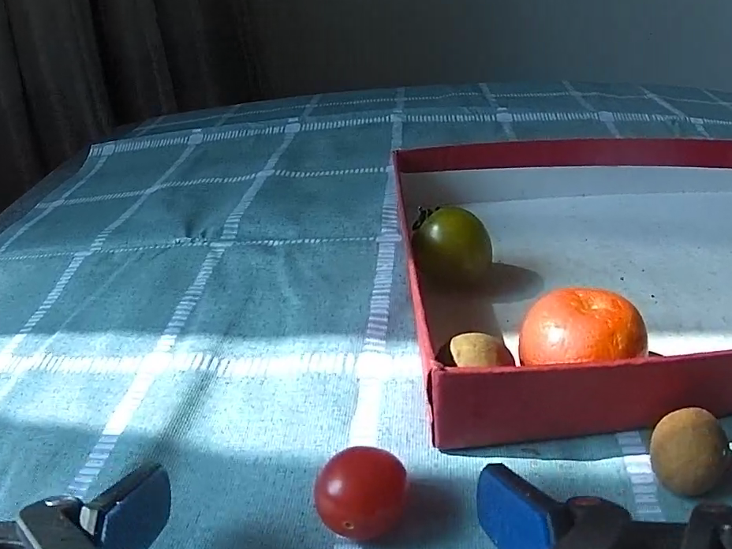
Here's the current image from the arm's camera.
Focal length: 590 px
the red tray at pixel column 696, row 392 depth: 15.9 cm
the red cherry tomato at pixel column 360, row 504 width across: 2.5 cm
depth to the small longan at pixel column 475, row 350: 17.4 cm
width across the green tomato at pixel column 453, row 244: 3.4 cm
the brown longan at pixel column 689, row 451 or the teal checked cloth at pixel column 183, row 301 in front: the brown longan
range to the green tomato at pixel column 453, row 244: 23.2 cm
